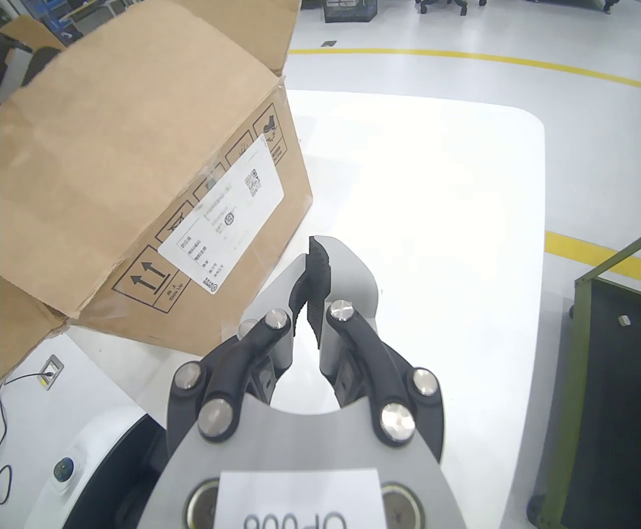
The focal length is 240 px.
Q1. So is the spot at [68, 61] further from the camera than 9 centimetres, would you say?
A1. yes

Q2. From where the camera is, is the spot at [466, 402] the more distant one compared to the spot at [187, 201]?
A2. yes

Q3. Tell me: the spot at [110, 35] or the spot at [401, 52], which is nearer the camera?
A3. the spot at [110, 35]

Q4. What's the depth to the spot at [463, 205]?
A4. 28.7 centimetres

